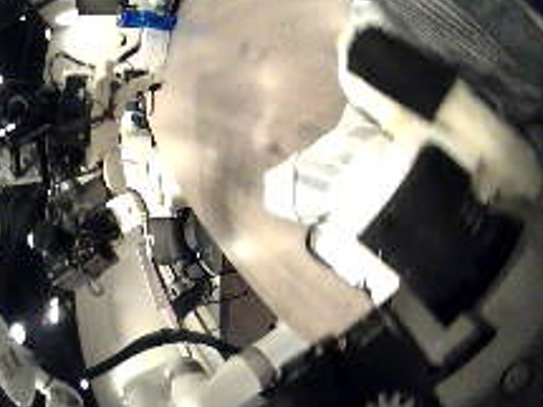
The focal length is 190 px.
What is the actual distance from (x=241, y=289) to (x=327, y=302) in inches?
87.19

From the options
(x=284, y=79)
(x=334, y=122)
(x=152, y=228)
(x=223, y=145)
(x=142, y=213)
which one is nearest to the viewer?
(x=142, y=213)

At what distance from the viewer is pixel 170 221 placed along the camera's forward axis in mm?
1412

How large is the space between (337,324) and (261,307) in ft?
6.448

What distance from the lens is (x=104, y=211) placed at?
0.415 feet

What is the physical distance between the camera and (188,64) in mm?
442

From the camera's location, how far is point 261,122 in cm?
26.3

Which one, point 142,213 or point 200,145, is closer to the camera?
point 142,213

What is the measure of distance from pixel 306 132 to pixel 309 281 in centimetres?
19.5

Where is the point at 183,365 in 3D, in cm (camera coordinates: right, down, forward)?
(-16.5, 30.4, 26.8)

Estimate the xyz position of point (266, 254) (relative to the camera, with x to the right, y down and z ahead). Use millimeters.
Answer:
(-8, 84, 311)

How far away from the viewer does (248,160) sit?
0.302 metres

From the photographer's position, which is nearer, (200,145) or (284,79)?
(284,79)

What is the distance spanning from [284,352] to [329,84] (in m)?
0.467

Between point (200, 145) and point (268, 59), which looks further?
point (200, 145)

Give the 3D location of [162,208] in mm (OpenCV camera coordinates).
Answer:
(-1409, 70, 2273)

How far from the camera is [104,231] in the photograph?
12.3 centimetres

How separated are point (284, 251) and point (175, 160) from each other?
54.5 centimetres

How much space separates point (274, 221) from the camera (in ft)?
0.926

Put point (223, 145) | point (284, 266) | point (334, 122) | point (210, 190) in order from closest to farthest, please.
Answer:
point (334, 122)
point (284, 266)
point (223, 145)
point (210, 190)

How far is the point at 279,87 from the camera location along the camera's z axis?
22.6 cm

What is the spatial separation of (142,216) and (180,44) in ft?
2.245

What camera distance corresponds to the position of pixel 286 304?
297mm
